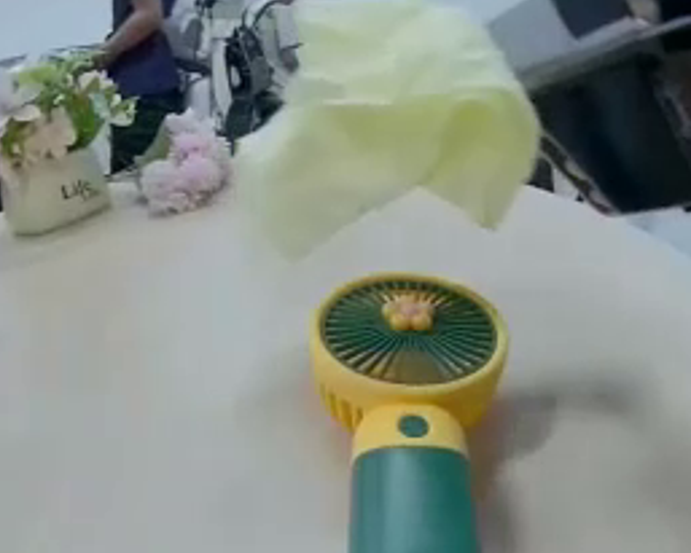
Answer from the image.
(1) Given pixel (603, 202) and pixel (627, 68), return the one farther from the camera.
Solution: Pixel (603, 202)
(2) Along the viewing direction, how far away is pixel (458, 52)? A rough figure will do.
Solution: Roughly 0.13 m
(3) From this vantage point, how far off is pixel (455, 497)? A rough figure will do.
Solution: Roughly 0.10 m
(4) the depth at pixel (159, 414)? A rough figure will do.
Solution: Roughly 0.17 m
(5) How far from the camera would you say pixel (350, 320) is? A rough figure will do.
Solution: Roughly 0.15 m
(6) please estimate depth for pixel (565, 165)
A rough figure will do.
Solution: Roughly 0.17 m
(7) Now find how far pixel (627, 68) is from pixel (458, 52). A rough figure will do.
Solution: Roughly 0.06 m
